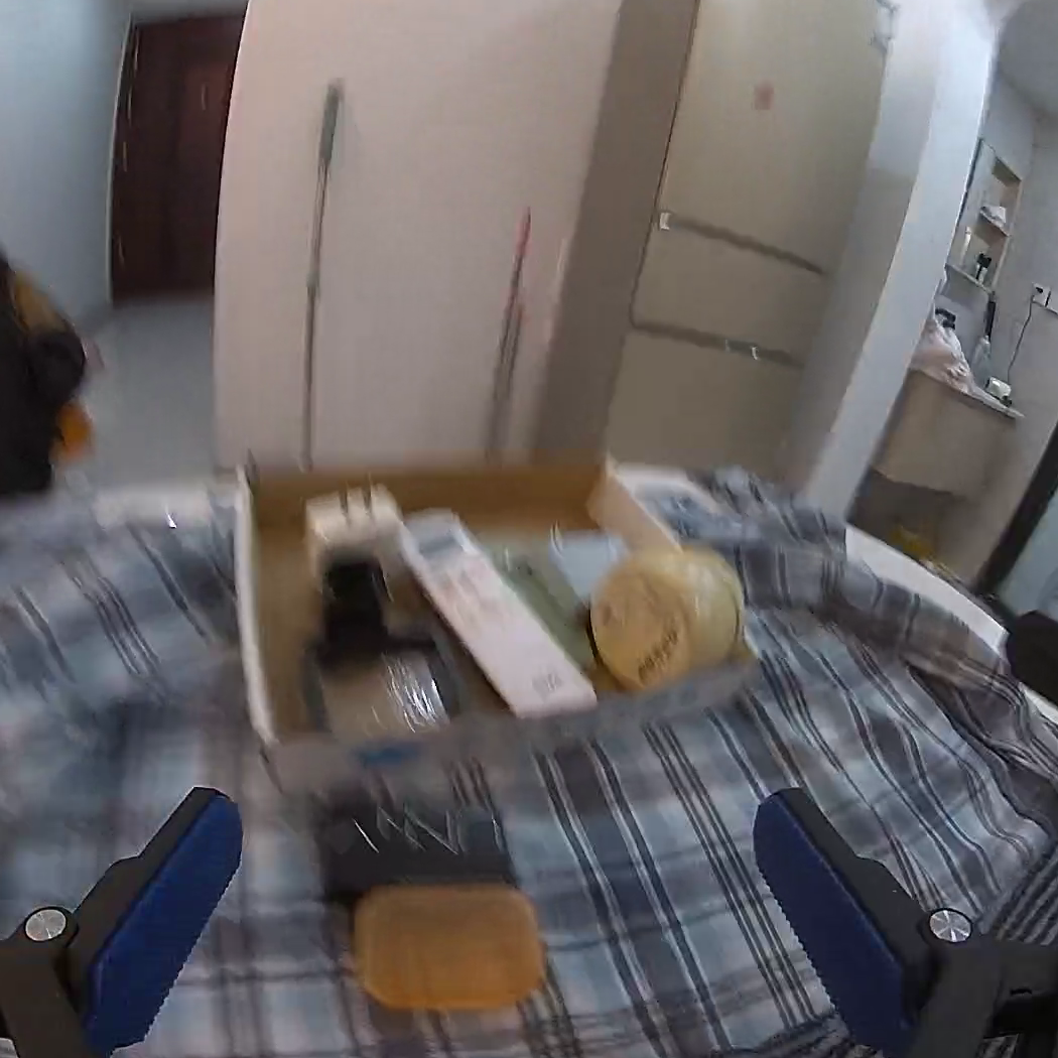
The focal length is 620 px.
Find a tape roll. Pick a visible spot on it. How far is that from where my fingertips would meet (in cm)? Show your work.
Where the fingertips would meet: at (498, 774), depth ≈ 13.1 cm
Tape roll: at (666, 619), depth ≈ 28.0 cm
Ahead = object depth - fingertip depth = 28.0 - 13.1 = 14.9 cm
Right of the fingertips ≈ 7.7 cm
Down from the fingertips ≈ -3.2 cm
Straight-line distance = √(ahead² + right² + down²) = √(14.9² + 7.7² + (-3.2)²) = 17.1 cm
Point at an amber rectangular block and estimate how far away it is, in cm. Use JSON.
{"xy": [444, 946], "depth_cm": 18.4}
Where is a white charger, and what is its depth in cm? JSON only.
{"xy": [344, 517], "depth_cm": 30.1}
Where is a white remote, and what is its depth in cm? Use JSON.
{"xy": [489, 619], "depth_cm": 30.7}
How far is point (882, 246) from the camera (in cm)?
124.2
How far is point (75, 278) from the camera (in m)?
2.572
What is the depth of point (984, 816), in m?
0.276
